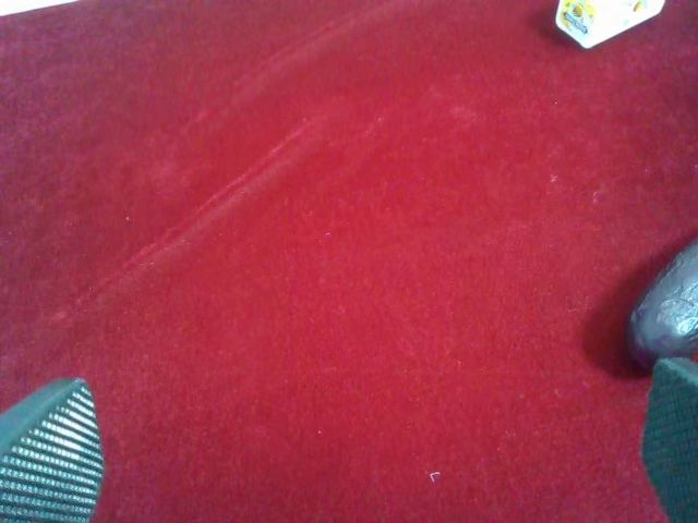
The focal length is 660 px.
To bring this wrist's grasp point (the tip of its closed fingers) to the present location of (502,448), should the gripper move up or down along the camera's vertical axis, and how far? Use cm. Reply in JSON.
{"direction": "down", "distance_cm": 7.2}

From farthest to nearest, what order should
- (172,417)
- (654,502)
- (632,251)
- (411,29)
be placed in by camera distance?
1. (411,29)
2. (632,251)
3. (172,417)
4. (654,502)

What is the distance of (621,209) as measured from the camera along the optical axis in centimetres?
44.6

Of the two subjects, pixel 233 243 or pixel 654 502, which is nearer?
pixel 654 502

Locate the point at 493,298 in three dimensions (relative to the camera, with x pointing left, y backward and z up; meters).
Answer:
(-0.087, -0.413, -0.022)

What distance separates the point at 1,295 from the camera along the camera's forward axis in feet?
1.41

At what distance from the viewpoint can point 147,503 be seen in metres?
0.35

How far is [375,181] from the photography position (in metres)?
0.47

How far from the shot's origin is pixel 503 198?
1.494 ft

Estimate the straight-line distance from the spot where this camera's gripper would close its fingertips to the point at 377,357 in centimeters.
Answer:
27.6

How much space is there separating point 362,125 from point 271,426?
0.24 metres

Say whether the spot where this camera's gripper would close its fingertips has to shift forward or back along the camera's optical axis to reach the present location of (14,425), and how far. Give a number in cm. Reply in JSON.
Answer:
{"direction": "back", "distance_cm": 2.2}

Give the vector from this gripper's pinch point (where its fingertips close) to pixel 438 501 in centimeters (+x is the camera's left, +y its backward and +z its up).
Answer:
(-4.1, -22.8, -9.6)

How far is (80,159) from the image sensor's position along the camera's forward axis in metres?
0.49

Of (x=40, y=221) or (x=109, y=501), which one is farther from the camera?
(x=40, y=221)

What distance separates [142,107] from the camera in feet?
1.70

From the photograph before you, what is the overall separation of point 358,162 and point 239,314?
0.14 m

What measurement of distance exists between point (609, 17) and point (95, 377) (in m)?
0.45

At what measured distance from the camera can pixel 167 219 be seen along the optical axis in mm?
458

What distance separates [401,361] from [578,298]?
117 mm

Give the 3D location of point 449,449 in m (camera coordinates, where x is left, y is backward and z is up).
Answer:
(-0.053, -0.363, -0.101)

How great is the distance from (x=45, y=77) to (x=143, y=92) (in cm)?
8.6

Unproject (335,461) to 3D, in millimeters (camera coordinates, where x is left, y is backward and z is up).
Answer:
(9, -362, -108)

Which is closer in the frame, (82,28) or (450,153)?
(450,153)

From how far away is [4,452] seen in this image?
91 millimetres

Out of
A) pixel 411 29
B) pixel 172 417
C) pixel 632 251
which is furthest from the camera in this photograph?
pixel 411 29

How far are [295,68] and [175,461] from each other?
320 millimetres
